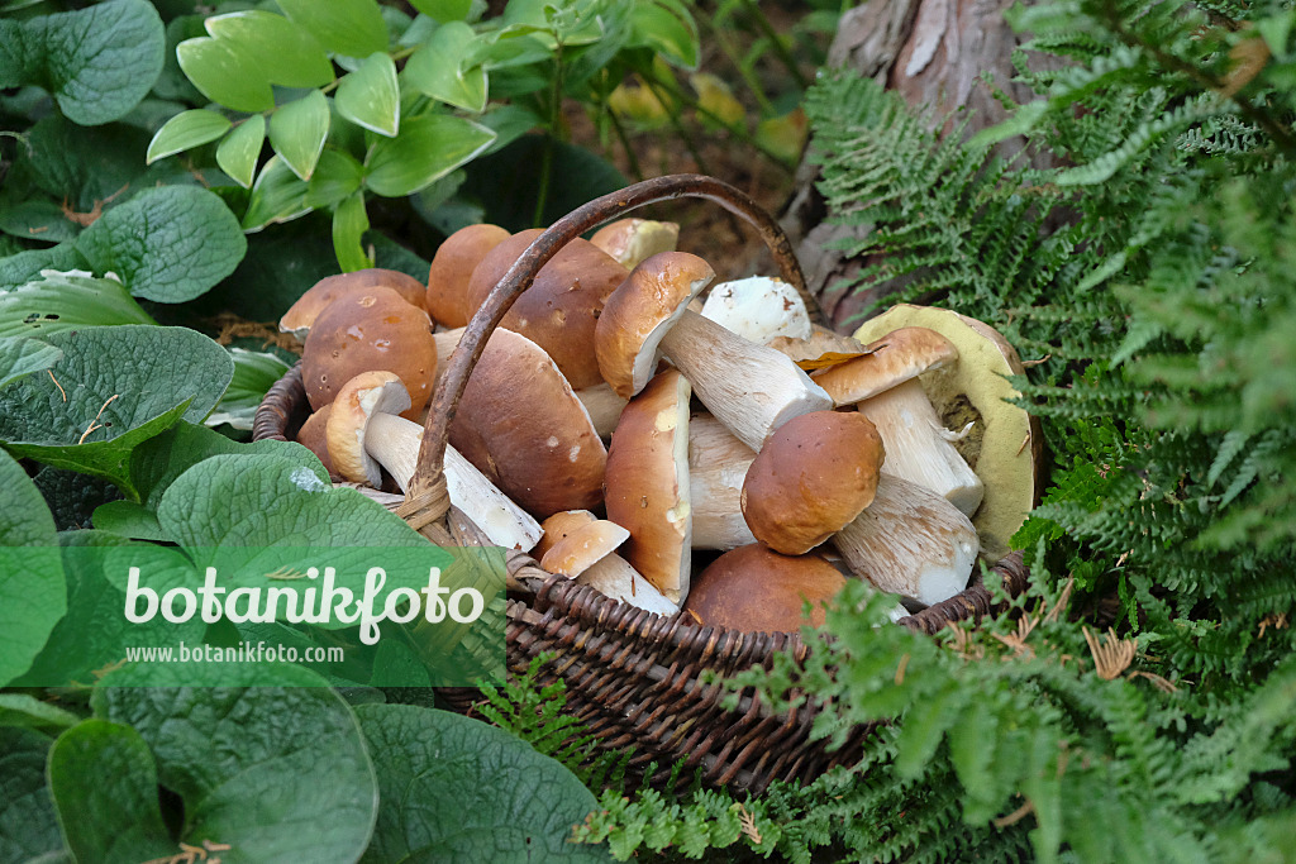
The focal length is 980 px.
I'm about to grab the porcini mushroom @ (699,352). How wide is it? [cm] Reply in plain English.
Answer:
Side to side, the width of the porcini mushroom @ (699,352) is about 8.4 cm.
The length of the mushroom cap @ (653,482) is what? [cm] Reply in plain English.
Answer:
The span of the mushroom cap @ (653,482) along its longest direction is 12.1 cm.
i need the depth for the wicker basket
[cm] Reply in plain English.
Answer:
The wicker basket lies at roughly 46.9 cm from the camera.
